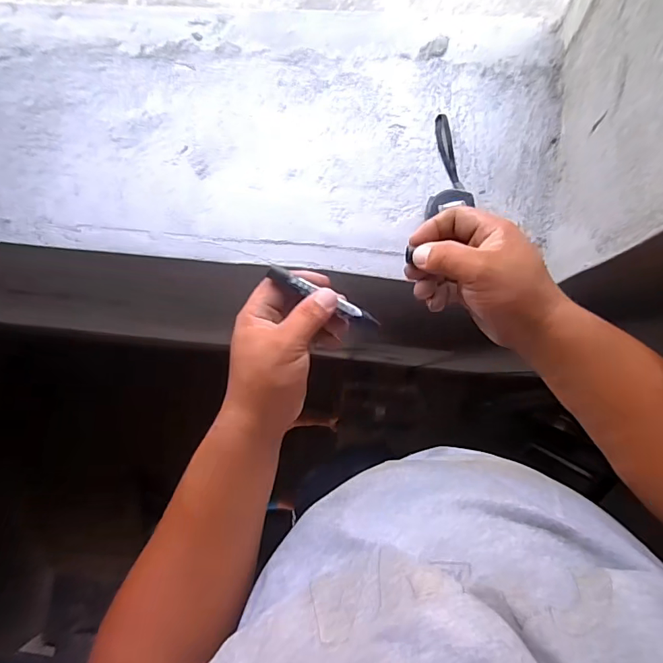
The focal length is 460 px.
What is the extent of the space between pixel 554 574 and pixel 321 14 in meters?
0.72

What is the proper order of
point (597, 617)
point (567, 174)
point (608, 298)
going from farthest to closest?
point (608, 298) → point (567, 174) → point (597, 617)

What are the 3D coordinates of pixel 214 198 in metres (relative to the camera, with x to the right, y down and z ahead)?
(-0.160, -0.182, 0.623)

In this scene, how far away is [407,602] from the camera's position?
26.3cm

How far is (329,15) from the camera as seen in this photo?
653 mm

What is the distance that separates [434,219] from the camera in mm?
403

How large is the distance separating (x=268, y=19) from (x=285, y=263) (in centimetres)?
36.3

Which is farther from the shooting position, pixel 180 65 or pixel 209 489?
pixel 180 65

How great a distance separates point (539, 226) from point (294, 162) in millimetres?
332

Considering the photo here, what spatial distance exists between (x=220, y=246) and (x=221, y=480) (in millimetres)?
345

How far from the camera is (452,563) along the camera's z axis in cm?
32.1

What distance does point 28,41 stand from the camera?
67.8 centimetres

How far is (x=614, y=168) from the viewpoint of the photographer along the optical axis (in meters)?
0.43

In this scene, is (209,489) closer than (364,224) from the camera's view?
Yes

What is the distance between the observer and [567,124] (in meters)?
0.57

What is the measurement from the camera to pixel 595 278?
0.62m

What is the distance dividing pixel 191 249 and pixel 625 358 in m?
0.51

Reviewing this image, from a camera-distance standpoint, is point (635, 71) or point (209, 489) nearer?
point (209, 489)

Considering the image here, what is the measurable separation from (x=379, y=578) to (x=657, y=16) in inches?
19.34

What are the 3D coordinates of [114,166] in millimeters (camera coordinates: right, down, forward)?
(-305, -231, 641)

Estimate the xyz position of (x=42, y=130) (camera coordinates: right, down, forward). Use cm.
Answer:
(-41.7, -29.0, 65.7)

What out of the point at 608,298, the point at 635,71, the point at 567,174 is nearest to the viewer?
the point at 635,71

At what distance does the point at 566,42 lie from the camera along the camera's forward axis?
593mm
